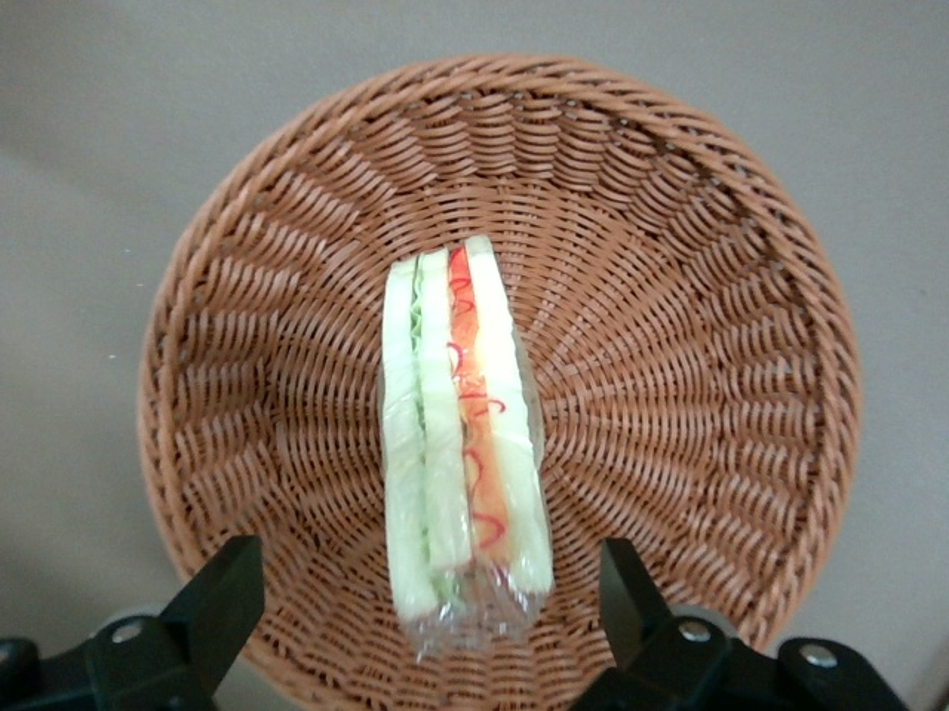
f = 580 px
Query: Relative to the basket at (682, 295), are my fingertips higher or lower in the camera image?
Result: Lower
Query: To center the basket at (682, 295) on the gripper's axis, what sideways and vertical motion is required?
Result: Right: 10.8 centimeters, then up: 6.6 centimeters
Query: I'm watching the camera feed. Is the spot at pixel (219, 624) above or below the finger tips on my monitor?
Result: Below
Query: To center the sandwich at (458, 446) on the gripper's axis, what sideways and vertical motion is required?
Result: Right: 0.6 centimeters, then up: 2.4 centimeters
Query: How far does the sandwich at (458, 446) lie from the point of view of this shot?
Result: 17.7 centimeters
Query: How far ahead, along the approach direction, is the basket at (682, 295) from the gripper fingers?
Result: 11.6 centimeters
